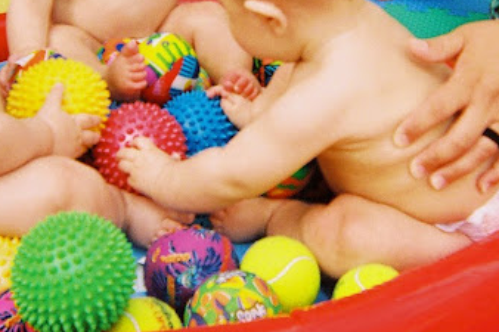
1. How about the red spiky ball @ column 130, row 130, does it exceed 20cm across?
No
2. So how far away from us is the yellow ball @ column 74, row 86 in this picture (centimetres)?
117.2
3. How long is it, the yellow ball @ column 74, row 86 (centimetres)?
9.6
